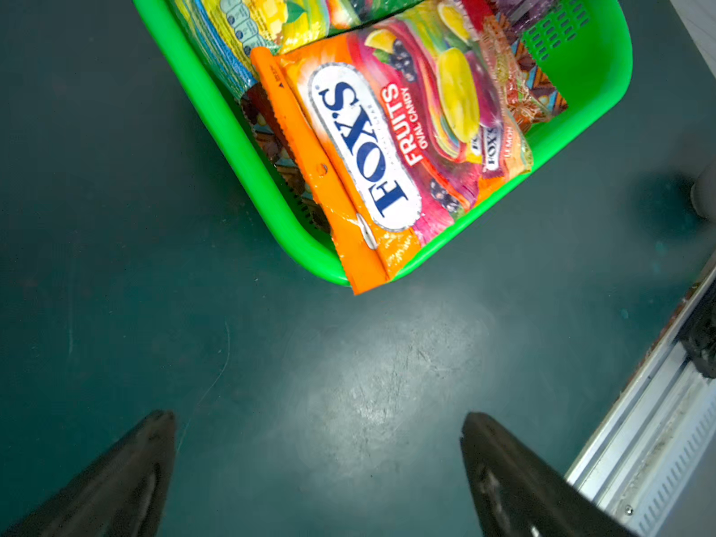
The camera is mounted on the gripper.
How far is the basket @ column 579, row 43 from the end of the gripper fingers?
397 mm
